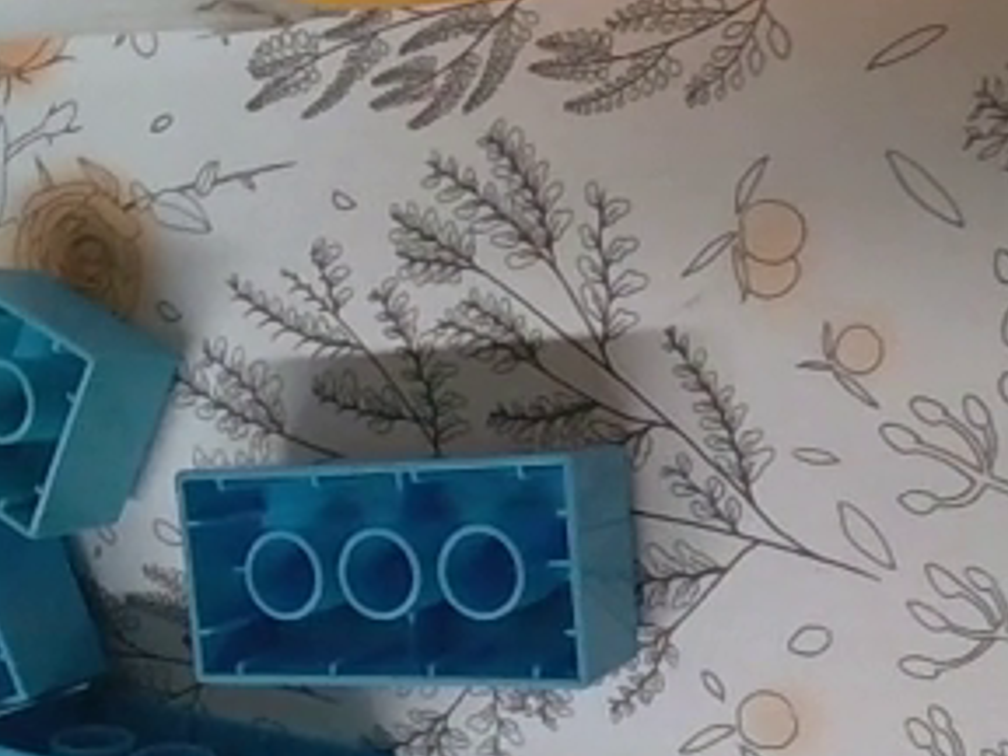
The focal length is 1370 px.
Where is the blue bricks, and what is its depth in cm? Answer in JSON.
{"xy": [407, 568], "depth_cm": 19.8}
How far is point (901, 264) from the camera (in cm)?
18.5
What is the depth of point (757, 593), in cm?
19.8
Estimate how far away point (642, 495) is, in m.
0.201
